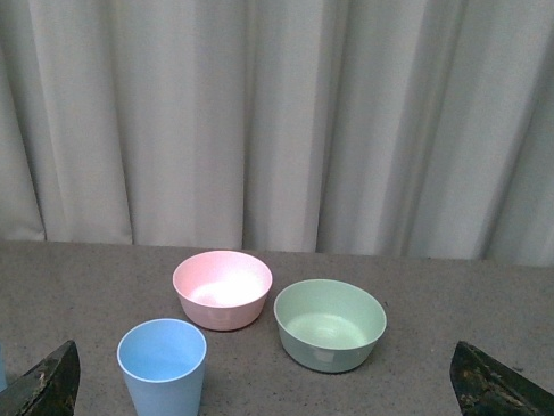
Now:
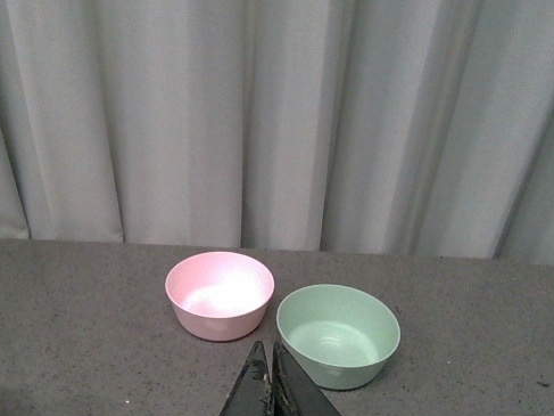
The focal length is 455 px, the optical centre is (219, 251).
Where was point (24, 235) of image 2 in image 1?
[40, 237]
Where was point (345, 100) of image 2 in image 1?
[338, 113]
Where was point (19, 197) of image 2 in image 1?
[37, 202]
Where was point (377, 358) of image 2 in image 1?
[364, 342]
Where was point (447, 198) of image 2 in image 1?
[434, 203]
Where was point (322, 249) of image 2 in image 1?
[318, 250]
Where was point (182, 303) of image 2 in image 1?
[188, 295]
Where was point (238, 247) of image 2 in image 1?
[239, 249]
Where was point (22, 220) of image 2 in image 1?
[38, 223]
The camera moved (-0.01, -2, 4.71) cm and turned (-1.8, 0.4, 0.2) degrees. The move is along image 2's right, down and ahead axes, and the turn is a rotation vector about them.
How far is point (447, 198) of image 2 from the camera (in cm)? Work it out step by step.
Same point in image 1: (434, 203)
Lens distortion: small
Corrected for the turn = (434, 203) rotated by (1.8, -0.4, -0.2) degrees = (431, 188)
Disparity in x = 431 − 447 = -16 px
Pixels from centre = 431 − 219 = 212 px
Depth = (focal length × move right − pixels from centre × move ahead) ÷ disparity = (455 × (-0.01) − 212 × 4.71) ÷ (-16) = (-4.55 − 998.52) ÷ (-16) = -1003.07 ÷ (-16) = 62.7 cm
